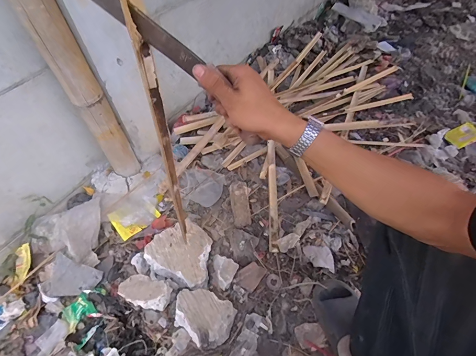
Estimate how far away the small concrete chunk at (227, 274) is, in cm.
86.5
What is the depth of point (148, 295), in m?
0.81
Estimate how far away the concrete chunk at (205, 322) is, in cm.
77.8
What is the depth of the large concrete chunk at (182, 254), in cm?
92.4
